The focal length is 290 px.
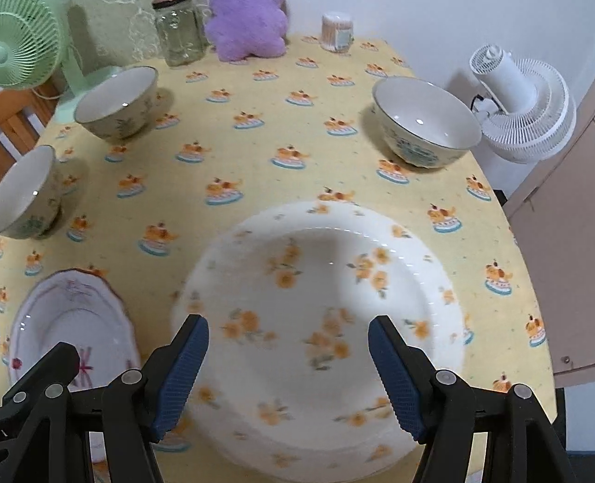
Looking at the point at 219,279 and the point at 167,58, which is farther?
the point at 167,58

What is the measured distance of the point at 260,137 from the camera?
0.32 meters

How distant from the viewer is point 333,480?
0.13 meters

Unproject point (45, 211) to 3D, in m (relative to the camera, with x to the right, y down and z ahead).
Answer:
(-0.273, -0.034, 0.219)

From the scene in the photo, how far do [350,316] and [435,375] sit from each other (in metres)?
0.14

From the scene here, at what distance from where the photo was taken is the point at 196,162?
0.30 m

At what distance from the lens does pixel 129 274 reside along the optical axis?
9.32 inches

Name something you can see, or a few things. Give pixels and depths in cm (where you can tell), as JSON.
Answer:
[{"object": "white fan", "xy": [522, 110]}, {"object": "red-trimmed plate", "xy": [72, 328], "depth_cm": 20.0}, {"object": "yellow-flowered plate", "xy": [322, 332], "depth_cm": 20.5}]

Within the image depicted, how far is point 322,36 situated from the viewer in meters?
0.43

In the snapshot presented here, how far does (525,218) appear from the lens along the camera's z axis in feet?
3.22

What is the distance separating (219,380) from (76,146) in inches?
16.12

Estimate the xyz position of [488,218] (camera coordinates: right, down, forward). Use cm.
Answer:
(22.0, -2.7, 27.5)

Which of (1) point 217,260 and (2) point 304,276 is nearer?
(1) point 217,260

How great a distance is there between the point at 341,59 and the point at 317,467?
0.55 meters

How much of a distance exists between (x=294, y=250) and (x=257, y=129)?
0.18 m

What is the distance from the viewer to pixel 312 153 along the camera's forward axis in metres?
0.31

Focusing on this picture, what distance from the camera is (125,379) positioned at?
66 millimetres
